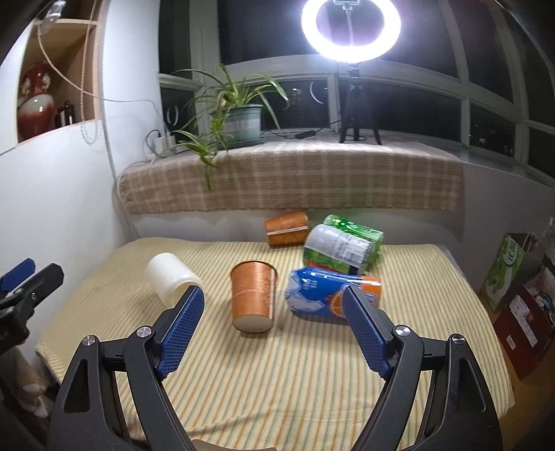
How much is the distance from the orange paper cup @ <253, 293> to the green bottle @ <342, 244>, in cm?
15 centimetres.
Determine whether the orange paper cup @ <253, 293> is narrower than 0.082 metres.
Yes.
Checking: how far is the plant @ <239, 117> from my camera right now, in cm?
50 centimetres.
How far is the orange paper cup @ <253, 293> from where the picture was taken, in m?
0.26 metres.
